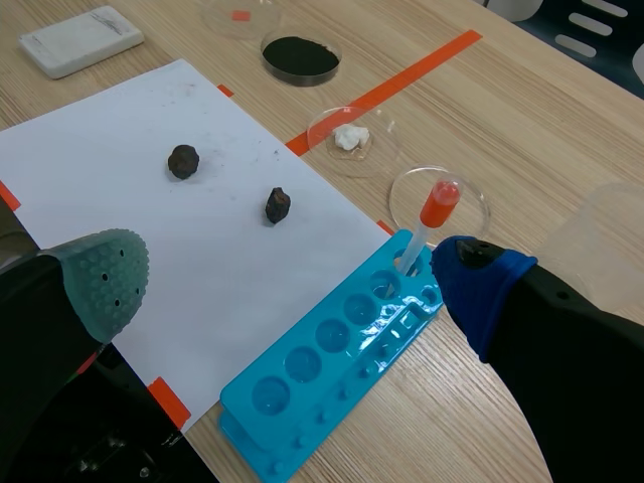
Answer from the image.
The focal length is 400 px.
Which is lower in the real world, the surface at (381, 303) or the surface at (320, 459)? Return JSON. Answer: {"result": "surface at (320, 459)"}
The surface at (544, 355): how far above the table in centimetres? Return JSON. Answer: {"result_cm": 20.1}
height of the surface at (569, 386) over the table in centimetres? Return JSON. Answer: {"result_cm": 20.6}
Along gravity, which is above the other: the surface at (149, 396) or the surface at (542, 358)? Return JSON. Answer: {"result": "surface at (542, 358)"}
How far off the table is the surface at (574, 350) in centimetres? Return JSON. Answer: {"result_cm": 21.0}
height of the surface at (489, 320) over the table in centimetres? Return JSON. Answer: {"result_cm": 18.8}
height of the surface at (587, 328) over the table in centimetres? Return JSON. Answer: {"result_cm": 21.5}
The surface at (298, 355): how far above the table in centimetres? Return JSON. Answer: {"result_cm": 7.0}
